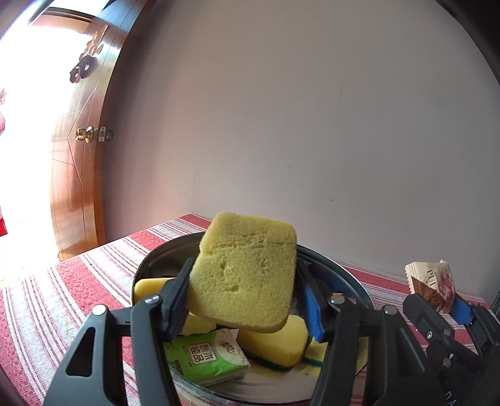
<question>Measured from the camera, what are the coordinates of the yellow sponge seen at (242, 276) along x forward, y right, z down? Please use centimetres.</question>
<answer>[9.5, -0.2, 3.3]</answer>
<question>What is the 3D position of the green packet relative to the camera, given as x, y, z in centimetres with axes x forward, y right, z down?</question>
<answer>[13.0, -3.0, 12.7]</answer>
